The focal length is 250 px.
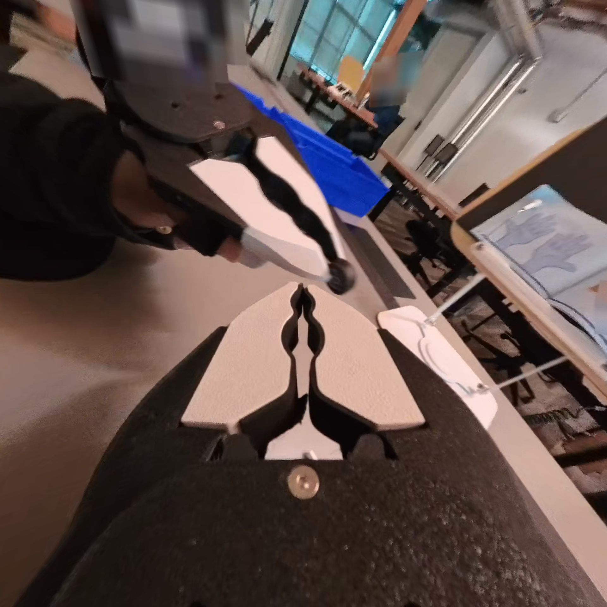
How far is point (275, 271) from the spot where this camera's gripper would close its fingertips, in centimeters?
24.0

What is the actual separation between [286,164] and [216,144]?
0.041m

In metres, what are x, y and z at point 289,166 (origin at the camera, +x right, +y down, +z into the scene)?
(-0.009, -0.085, 0.159)

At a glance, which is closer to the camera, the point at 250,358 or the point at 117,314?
the point at 250,358

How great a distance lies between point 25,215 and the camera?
7.88 inches

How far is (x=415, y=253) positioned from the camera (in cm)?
235.9

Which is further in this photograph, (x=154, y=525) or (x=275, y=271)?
(x=275, y=271)

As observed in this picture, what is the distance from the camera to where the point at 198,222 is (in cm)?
13.9

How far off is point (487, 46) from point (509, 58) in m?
0.562

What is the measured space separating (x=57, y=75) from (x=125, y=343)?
536 millimetres

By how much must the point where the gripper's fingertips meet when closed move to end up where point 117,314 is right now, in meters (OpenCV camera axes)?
(-0.163, 0.018, 0.079)

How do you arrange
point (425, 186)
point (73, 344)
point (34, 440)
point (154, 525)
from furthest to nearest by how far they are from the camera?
point (425, 186) > point (73, 344) > point (34, 440) > point (154, 525)

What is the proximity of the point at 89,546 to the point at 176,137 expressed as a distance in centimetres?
15.1

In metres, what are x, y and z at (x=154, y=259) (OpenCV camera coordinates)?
(-0.165, -0.049, 0.282)

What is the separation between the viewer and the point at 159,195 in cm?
12.8

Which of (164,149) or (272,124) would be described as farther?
(272,124)

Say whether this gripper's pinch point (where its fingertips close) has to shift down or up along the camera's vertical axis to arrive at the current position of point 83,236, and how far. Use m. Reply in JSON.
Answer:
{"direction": "up", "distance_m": 0.058}

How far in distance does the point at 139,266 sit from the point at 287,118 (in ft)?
2.045

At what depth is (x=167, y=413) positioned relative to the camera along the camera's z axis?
66mm

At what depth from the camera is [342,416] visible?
67 mm

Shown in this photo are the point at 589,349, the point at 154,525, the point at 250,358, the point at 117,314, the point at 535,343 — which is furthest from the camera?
the point at 535,343

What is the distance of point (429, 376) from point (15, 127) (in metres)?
0.276

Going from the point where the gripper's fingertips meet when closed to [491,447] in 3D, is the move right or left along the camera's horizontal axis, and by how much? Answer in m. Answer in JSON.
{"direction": "right", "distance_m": 0.044}

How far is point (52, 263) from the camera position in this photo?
212 millimetres

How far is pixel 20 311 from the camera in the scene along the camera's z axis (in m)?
0.189

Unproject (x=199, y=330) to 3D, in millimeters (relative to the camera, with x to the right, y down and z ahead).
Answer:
(-103, 27, 252)

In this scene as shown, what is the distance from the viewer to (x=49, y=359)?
0.588 feet
